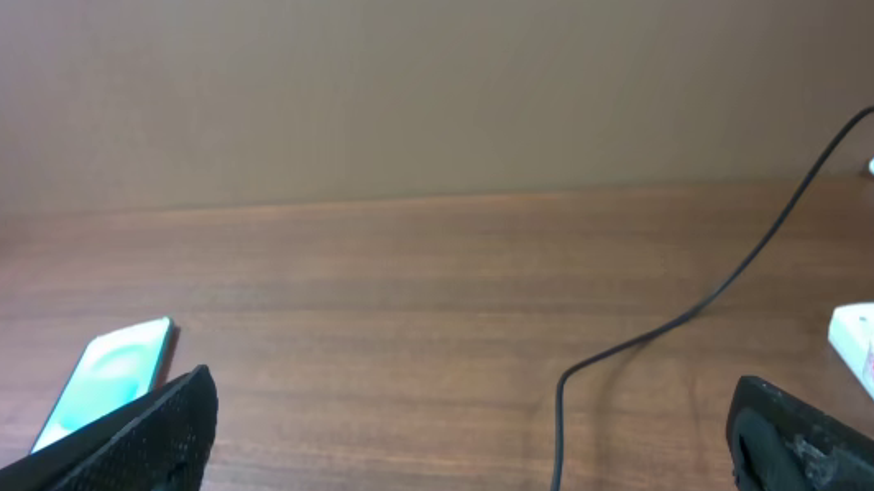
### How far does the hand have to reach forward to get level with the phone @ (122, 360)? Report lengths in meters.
Approximately 0.253 meters.

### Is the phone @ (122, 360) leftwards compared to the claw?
Yes.

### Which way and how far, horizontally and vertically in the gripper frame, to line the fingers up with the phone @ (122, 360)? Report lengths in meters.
Left: 0.277 meters / down: 0.212 meters.

